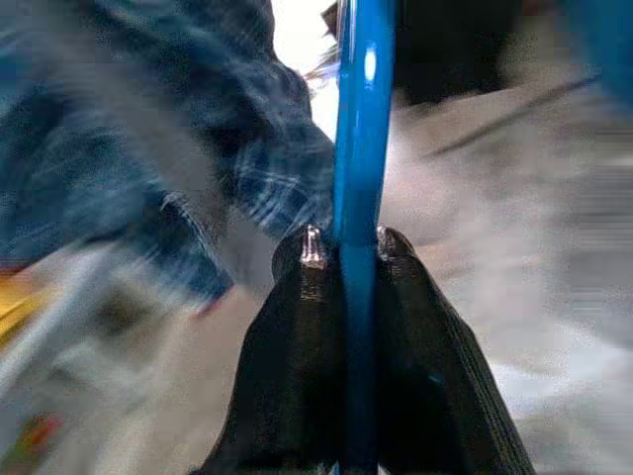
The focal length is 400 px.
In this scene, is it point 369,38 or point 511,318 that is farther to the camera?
point 511,318

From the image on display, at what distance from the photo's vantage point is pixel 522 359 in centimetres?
80.4

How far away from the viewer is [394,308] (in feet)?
0.22

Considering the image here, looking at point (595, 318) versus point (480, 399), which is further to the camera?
point (595, 318)

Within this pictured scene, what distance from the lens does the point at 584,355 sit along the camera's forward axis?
0.77m

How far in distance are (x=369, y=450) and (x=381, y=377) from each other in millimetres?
13

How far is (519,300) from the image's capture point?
2.819ft

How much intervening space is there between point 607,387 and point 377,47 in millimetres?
906

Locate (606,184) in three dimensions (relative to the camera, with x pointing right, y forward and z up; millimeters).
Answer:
(650, 895, 113)

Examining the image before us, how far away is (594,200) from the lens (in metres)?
0.89

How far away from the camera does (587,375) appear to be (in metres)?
0.75

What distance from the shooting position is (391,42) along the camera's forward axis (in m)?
0.07

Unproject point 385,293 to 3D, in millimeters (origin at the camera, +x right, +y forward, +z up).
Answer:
(12, 70, -10)

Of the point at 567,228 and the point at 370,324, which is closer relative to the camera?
the point at 370,324

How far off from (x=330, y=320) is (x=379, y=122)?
36 mm

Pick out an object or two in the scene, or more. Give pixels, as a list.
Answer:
- blue plastic clothes hanger (363, 130)

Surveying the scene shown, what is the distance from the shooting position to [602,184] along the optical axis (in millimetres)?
900

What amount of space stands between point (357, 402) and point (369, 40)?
2.45 inches
